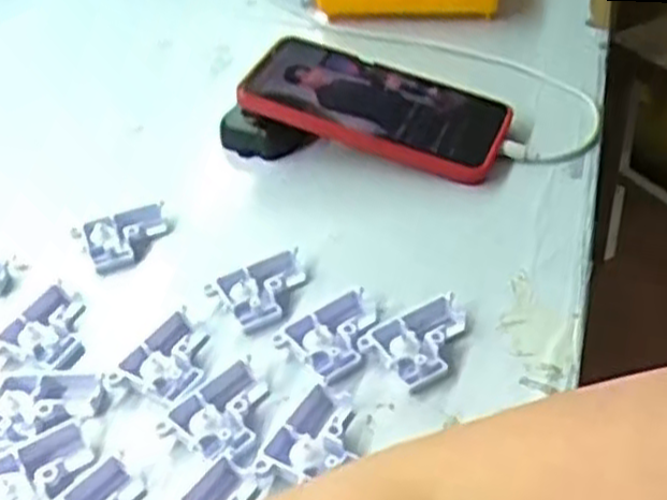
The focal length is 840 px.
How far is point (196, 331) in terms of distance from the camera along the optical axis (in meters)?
0.42

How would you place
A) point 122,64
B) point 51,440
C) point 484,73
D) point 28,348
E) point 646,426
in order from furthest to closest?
point 122,64 > point 484,73 > point 28,348 > point 51,440 > point 646,426

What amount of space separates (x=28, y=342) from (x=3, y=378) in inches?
0.87

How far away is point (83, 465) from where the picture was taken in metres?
0.36

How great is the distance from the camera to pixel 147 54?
0.67 meters

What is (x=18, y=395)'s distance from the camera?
1.250 feet

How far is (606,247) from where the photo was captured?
136.6 cm

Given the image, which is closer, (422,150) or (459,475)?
(459,475)

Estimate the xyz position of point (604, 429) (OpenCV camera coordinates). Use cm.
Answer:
(6.6, 4.4, 20.4)

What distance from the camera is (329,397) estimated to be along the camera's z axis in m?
0.38

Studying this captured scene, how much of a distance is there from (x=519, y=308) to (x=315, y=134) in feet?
0.57

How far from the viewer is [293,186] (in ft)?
1.75

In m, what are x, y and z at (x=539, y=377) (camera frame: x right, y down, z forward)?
(0.094, 0.058, 0.379)

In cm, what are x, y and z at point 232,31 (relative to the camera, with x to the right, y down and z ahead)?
(-7.7, -16.7, 65.1)

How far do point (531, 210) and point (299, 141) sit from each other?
0.15 meters

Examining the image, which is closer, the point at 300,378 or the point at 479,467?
the point at 479,467

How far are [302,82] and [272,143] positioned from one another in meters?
0.04

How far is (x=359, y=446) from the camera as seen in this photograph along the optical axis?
1.186 feet

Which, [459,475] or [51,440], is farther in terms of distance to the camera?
[51,440]

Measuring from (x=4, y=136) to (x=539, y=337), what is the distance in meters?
0.51

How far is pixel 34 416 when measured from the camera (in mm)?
377

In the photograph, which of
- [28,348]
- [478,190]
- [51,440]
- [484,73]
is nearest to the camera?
[51,440]

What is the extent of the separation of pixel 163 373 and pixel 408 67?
0.36 meters
